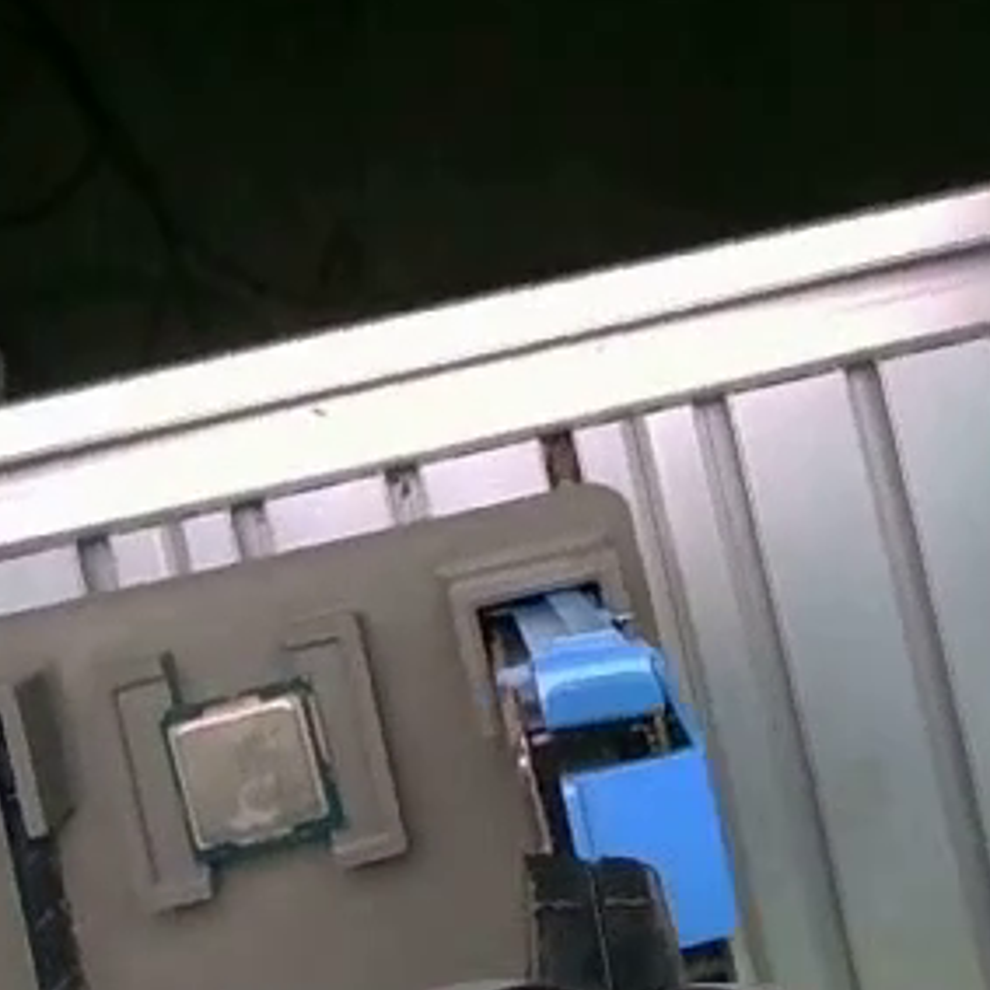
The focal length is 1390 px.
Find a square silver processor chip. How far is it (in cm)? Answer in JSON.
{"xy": [250, 767], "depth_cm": 32.5}
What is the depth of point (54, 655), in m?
0.336
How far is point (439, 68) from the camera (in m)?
1.188
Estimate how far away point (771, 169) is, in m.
1.194
